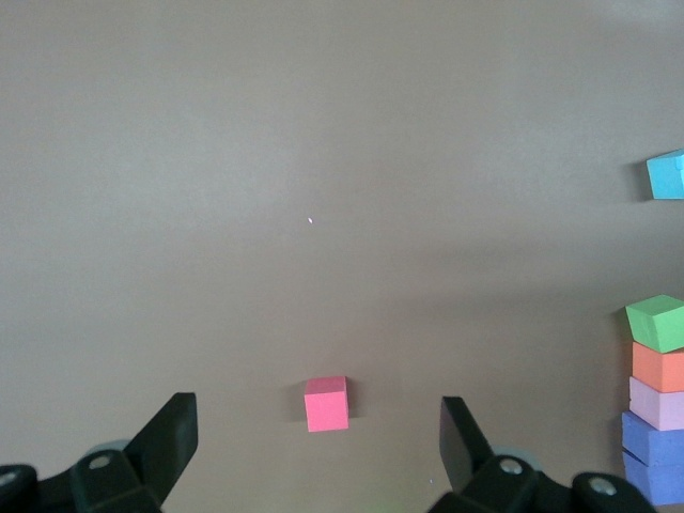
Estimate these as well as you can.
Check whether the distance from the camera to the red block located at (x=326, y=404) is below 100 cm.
Yes

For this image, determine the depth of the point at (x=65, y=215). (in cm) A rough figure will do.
63 cm

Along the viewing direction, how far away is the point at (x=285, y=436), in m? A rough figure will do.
0.68 m

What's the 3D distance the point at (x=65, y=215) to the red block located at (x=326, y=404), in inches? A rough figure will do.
19 in

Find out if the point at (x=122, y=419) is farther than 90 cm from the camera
No

